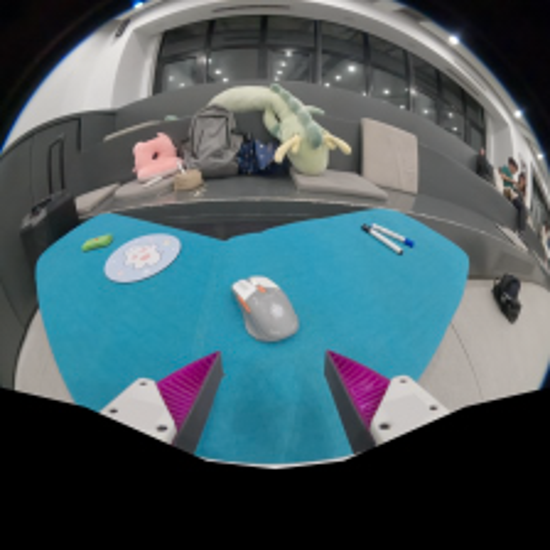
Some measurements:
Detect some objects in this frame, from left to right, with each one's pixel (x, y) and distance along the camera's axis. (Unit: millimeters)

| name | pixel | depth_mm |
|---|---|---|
| round mouse pad | [143, 256] | 421 |
| pink neck pillow | [153, 158] | 1008 |
| tan pouch | [190, 180] | 868 |
| gray backpack | [212, 146] | 962 |
| dark blue bag | [254, 158] | 1043 |
| gray computer mouse | [268, 313] | 269 |
| green dinosaur plush toy | [305, 143] | 872 |
| beige cushion | [332, 180] | 965 |
| beige cushion | [389, 151] | 1088 |

